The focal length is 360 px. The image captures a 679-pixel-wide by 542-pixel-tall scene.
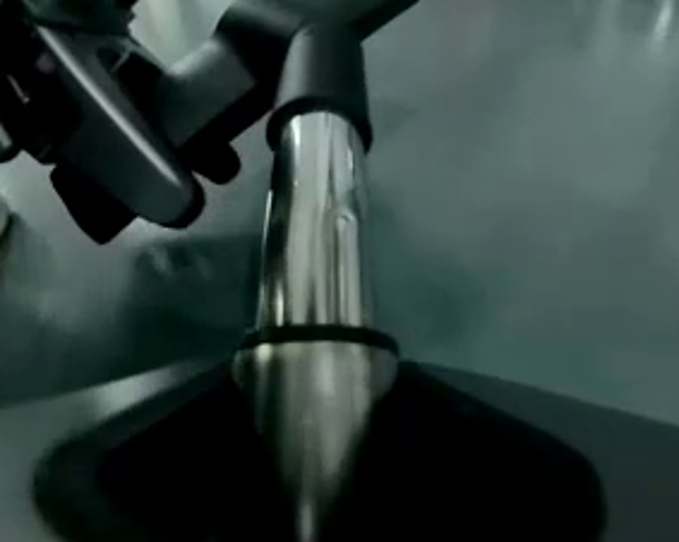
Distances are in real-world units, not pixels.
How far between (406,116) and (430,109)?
1.11 inches

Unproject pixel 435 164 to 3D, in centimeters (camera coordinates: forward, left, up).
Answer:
(28.1, -7.9, 8.4)

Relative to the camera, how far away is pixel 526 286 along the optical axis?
215 mm

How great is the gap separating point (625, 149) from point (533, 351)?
0.239 metres

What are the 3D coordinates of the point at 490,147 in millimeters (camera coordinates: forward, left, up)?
(290, -133, 102)

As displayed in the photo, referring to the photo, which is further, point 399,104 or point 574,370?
point 399,104

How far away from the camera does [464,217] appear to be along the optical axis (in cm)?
24.9

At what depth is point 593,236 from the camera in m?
0.232

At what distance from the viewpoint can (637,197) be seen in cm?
25.0

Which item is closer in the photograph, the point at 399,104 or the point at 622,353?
the point at 622,353

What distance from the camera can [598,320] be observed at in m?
0.198

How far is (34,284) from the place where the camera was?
23.3 centimetres

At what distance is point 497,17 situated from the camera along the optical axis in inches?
18.47

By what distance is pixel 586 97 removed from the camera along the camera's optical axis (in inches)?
13.03

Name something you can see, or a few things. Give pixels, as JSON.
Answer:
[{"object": "shiny wand", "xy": [310, 248]}]

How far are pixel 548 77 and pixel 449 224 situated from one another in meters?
0.276

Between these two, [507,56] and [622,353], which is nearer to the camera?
[622,353]

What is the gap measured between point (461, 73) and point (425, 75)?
44 mm
